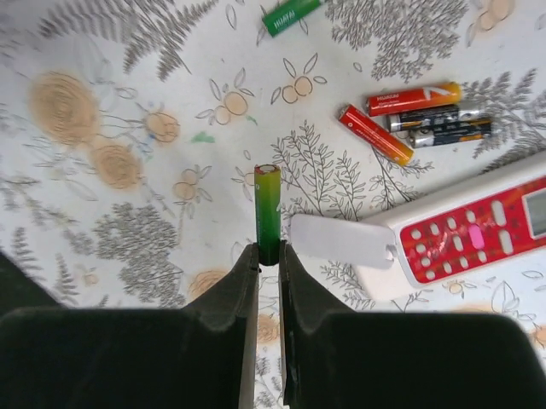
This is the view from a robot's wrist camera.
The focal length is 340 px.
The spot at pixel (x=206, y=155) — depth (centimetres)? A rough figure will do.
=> ~19 cm
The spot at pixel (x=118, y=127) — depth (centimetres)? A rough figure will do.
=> ~19 cm
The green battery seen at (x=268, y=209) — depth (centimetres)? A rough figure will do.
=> ~13 cm
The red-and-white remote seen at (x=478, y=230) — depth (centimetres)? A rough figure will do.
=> ~18 cm
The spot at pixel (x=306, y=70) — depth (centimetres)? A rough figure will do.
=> ~17 cm
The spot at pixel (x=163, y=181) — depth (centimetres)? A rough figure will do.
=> ~20 cm
